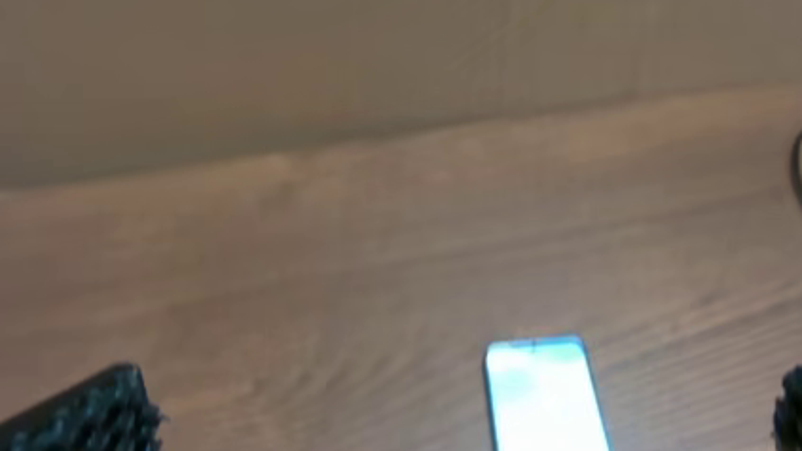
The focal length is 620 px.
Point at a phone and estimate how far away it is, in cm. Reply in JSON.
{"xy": [552, 438], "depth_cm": 41.4}
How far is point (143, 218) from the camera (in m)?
0.582
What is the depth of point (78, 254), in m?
0.555
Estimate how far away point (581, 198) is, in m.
0.579
